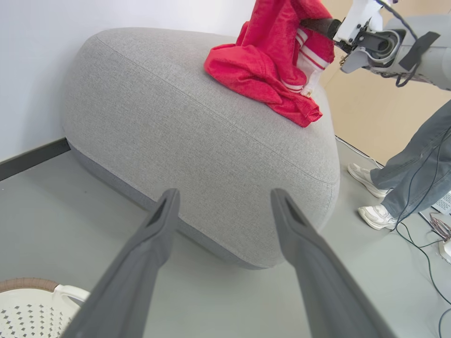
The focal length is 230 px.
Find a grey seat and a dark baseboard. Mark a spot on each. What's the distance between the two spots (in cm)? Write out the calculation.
Grey seat: pixel (187, 118), depth ≈ 35.7 cm
Dark baseboard: pixel (0, 169), depth ≈ 42.3 cm
Gap across the image ≈ 38.5 cm
Depth gap = 42.3 − 35.7 = 6.6 cm
Straight-line distance = √(gap across the image² + depth gap²) = √(38.5² + 6.6²) = 39.1 cm
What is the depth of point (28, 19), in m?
0.32
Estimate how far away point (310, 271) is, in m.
0.07
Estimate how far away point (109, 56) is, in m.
0.36
